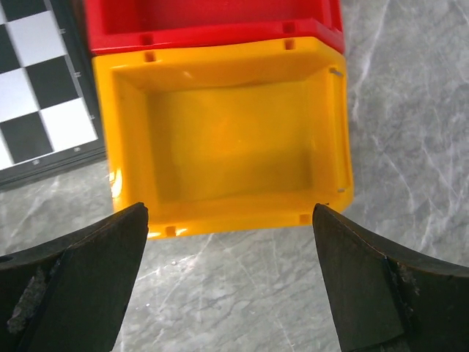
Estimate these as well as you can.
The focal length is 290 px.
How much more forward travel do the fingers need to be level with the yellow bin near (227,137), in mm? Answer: 112 mm
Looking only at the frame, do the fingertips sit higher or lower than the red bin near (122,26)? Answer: lower
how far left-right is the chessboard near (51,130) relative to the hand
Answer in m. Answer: left 0.151 m
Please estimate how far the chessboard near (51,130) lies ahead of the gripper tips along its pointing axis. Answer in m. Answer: 0.096 m
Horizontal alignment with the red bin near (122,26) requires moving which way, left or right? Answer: left
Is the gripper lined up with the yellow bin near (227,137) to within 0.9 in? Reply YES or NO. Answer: NO
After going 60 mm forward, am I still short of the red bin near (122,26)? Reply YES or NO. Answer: YES
